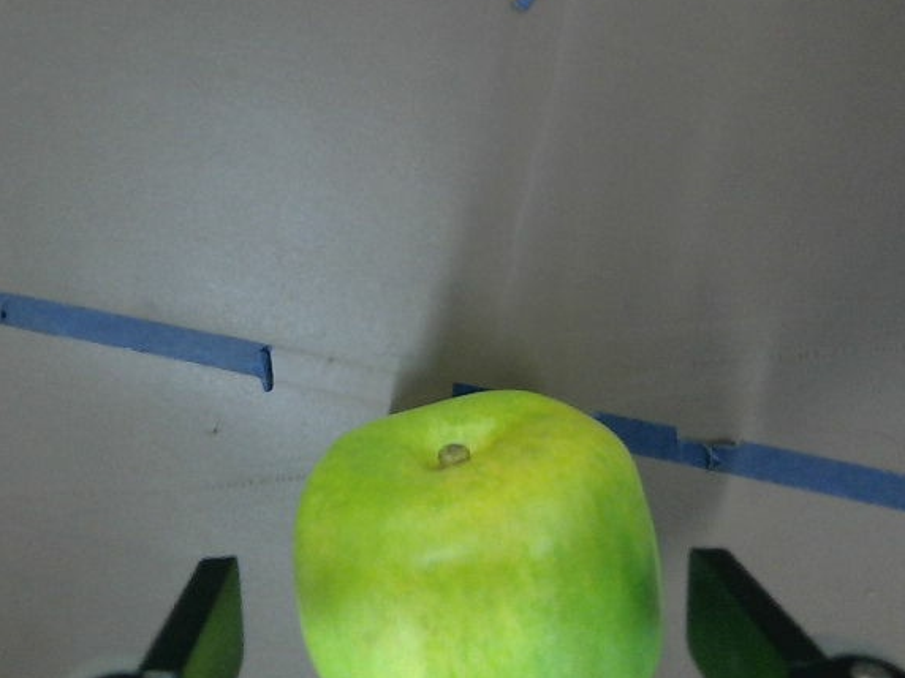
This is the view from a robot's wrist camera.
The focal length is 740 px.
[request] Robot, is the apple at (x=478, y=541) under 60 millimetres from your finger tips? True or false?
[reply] true
